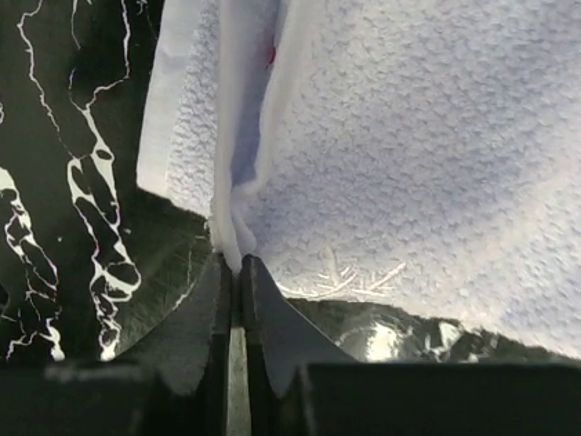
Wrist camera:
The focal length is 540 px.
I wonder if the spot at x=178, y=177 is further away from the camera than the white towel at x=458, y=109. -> yep
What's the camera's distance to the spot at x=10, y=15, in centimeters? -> 20.0
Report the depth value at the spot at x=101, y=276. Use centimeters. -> 25.9
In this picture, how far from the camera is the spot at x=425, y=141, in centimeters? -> 17.0
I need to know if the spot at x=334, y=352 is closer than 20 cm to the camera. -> yep
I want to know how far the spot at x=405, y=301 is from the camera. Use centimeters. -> 18.7
